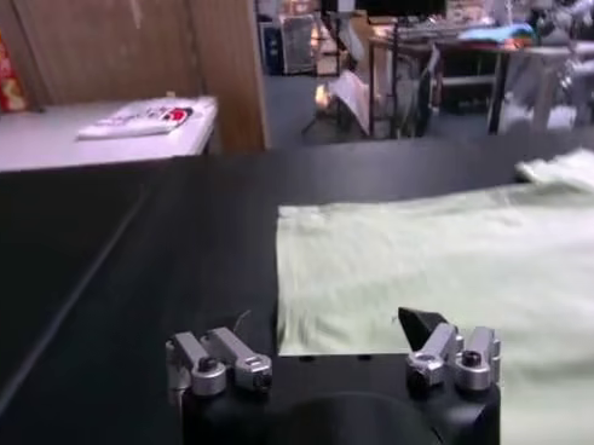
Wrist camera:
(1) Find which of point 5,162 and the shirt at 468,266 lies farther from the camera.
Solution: point 5,162
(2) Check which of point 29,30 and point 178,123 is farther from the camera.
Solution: point 29,30
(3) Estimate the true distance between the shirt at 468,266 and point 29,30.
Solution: about 141.6 cm
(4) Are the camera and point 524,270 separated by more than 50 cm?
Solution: no
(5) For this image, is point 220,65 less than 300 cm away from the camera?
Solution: yes
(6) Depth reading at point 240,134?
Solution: about 120.8 cm
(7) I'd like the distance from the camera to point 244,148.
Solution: about 122.0 cm
